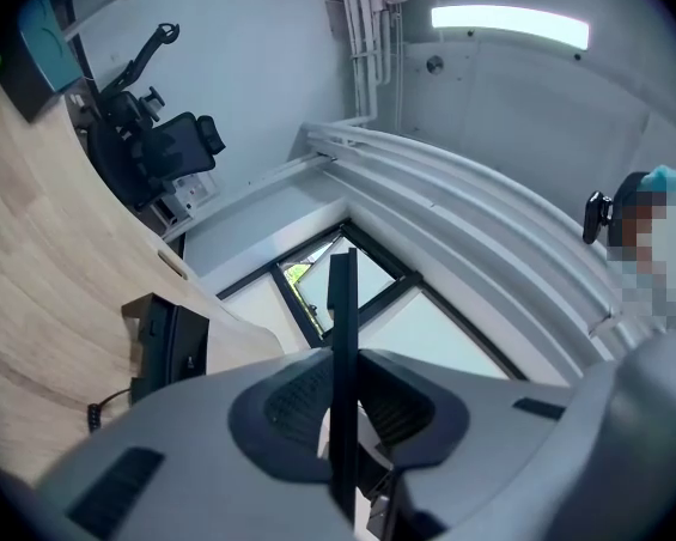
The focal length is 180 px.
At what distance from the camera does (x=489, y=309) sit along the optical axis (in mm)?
827

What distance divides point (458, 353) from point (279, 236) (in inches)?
62.65

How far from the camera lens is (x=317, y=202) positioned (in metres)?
1.574

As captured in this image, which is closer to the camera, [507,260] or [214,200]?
[507,260]

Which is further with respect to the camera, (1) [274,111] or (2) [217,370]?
(1) [274,111]

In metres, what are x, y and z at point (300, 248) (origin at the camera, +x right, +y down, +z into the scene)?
(-0.340, -0.202, 1.625)

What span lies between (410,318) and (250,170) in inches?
88.40

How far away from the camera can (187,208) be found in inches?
52.56

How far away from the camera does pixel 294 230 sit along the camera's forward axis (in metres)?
1.501

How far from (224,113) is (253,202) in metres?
1.007

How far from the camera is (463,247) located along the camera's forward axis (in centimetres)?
105.1

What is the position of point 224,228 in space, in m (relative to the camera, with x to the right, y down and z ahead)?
(-1.143, -0.418, 1.622)

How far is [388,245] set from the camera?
4.750 feet

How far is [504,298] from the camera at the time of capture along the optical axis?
80.6 centimetres

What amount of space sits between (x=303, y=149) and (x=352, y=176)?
89.6cm

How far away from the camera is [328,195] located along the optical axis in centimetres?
162.3

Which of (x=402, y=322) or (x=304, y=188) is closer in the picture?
(x=402, y=322)
